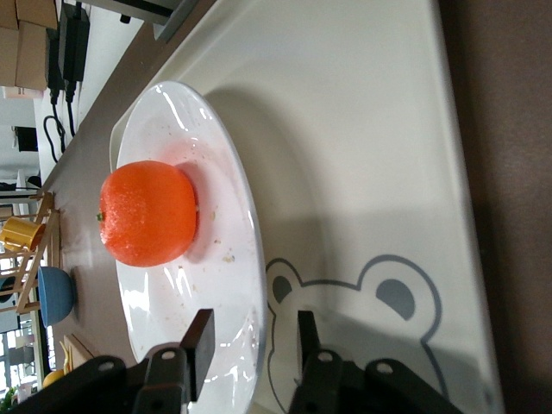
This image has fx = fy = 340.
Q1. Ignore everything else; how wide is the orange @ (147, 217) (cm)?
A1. 6.4 cm

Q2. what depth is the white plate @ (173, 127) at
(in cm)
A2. 23.1 cm

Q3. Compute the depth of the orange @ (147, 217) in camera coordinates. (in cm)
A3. 21.1 cm

